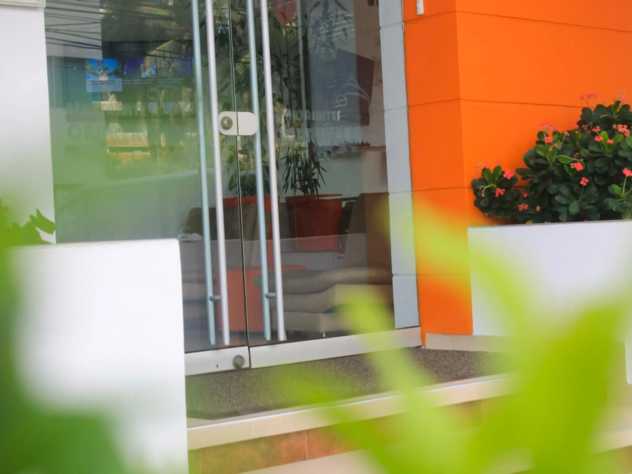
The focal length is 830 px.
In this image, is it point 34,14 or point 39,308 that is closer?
point 39,308

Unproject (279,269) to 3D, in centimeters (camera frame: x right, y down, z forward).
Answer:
(-16, 14, 359)

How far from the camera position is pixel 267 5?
11.7 feet

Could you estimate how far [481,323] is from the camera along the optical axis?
39 cm

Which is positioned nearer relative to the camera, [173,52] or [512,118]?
[173,52]

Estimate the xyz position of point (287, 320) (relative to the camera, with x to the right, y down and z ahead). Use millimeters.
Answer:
(-125, 362, 3598)

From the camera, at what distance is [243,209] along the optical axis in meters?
3.52

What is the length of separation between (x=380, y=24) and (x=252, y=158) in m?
1.06

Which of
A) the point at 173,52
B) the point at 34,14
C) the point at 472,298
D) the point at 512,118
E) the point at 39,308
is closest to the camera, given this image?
the point at 39,308

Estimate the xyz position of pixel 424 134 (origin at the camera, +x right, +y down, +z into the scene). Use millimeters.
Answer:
(517, -490, 3961)

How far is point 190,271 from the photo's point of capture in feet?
11.1

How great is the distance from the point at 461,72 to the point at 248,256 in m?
1.32

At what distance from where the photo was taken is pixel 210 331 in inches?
135

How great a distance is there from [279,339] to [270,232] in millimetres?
460

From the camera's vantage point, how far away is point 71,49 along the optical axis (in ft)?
10.1

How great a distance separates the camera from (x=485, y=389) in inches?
13.8

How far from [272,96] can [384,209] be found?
0.73 meters

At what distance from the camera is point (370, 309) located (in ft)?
0.79

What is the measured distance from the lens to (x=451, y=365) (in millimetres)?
3478

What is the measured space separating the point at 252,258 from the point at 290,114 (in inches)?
25.5

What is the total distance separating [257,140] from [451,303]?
3.94 ft

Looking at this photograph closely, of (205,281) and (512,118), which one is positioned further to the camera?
(512,118)

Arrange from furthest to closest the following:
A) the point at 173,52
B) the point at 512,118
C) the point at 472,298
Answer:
the point at 512,118, the point at 173,52, the point at 472,298
